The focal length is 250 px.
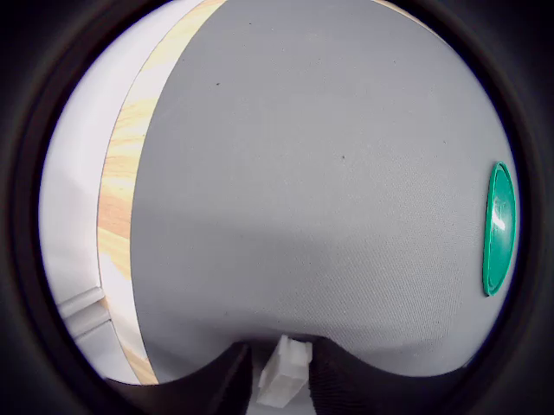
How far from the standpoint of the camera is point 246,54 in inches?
3.12

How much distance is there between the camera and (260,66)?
0.259 feet

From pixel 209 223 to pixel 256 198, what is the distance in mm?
18

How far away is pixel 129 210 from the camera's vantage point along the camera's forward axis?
8.5 centimetres

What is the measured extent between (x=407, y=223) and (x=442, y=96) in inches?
2.87

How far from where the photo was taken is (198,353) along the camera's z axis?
0.084m

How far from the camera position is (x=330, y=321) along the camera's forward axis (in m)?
0.079

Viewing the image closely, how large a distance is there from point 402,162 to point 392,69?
0.047 m

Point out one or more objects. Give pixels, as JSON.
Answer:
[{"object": "white terminal", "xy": [282, 373]}]

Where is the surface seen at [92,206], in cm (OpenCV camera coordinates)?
(-9.5, -0.4, 8.1)

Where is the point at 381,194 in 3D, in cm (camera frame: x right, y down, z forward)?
(3.4, -0.7, 7.6)

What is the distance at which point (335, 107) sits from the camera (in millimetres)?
77

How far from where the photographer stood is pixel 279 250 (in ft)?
0.261

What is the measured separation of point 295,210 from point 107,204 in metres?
0.088

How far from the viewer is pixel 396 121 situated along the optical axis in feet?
0.246
